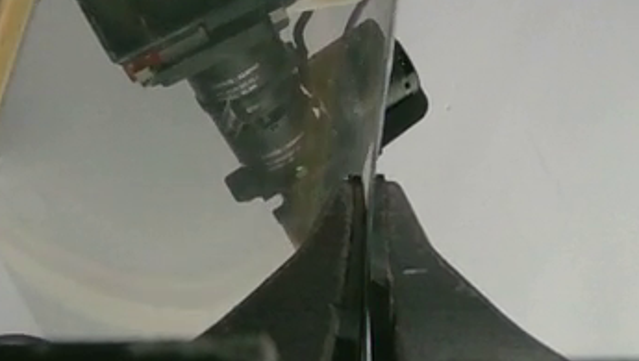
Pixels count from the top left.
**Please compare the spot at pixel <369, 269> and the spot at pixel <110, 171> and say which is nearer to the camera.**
the spot at pixel <369, 269>

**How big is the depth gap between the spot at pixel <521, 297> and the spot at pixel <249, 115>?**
~41.0 cm

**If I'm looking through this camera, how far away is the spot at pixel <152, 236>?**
~78.1 cm

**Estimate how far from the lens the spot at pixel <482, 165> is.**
~79.1 cm

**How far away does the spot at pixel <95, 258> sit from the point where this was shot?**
~80.2 cm

